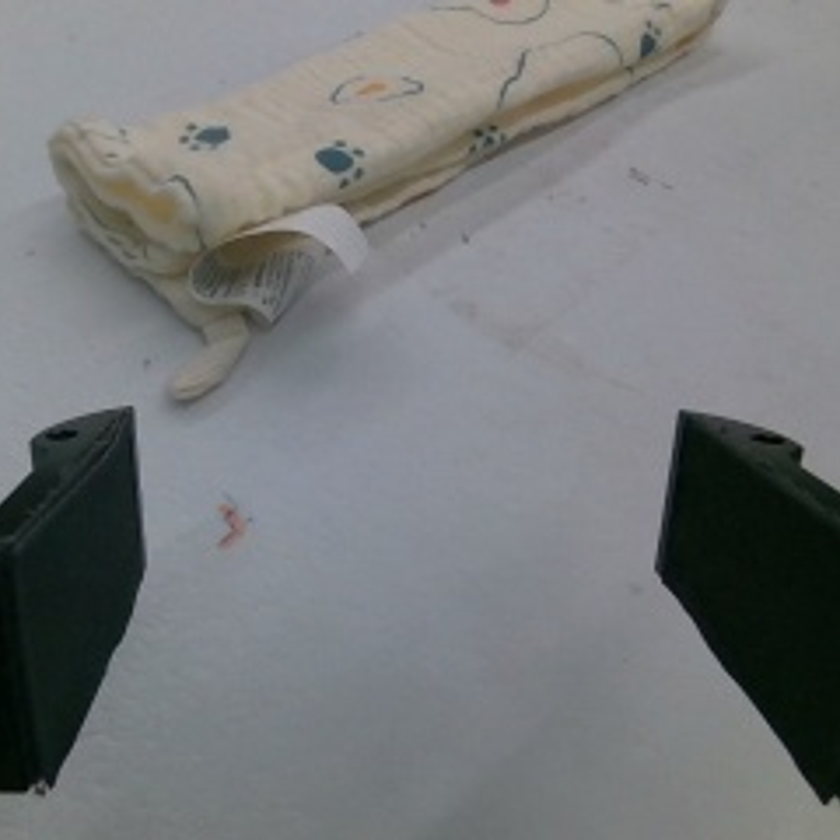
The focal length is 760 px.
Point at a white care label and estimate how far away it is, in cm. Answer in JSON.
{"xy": [253, 271], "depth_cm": 20.2}
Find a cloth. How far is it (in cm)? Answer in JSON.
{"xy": [372, 120], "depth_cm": 22.4}
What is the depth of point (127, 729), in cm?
14.0
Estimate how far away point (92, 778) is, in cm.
13.4
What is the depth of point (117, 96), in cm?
28.1
